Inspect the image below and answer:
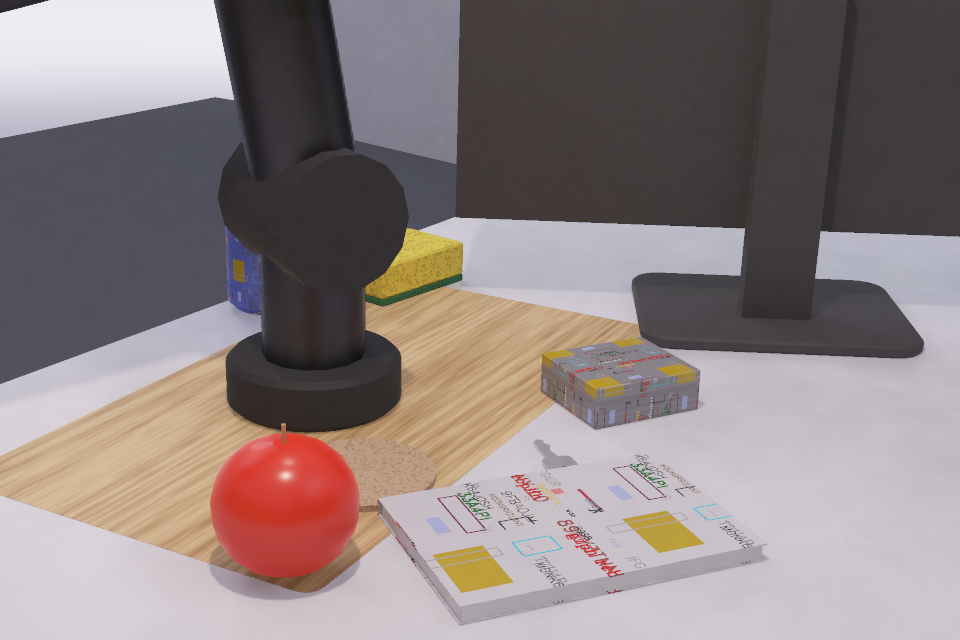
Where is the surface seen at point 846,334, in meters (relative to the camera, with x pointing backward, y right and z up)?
(-1.040, 0.287, -0.011)

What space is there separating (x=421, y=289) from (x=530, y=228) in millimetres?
241

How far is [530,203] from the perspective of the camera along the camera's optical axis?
107.6cm

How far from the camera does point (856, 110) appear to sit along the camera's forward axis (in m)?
1.038

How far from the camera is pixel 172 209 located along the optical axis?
496.8 centimetres

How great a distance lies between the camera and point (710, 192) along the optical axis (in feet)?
3.496

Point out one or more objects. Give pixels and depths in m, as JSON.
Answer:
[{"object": "key", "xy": [552, 457], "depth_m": 0.832}, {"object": "monitor", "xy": [723, 147], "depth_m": 1.053}]

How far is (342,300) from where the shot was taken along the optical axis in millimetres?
865

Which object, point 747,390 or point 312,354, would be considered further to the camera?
point 747,390

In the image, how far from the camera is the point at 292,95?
80.5 centimetres

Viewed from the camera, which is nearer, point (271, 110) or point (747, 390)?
point (271, 110)

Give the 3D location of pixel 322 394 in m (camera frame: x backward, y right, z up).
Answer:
(-0.853, -0.101, -0.048)

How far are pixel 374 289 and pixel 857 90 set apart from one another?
1.365 ft

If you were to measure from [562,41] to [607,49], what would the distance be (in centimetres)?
3.5

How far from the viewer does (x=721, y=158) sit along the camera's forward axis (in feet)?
3.465

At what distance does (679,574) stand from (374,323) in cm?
42.8

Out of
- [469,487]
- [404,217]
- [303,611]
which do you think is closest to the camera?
[303,611]

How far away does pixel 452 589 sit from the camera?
2.186ft
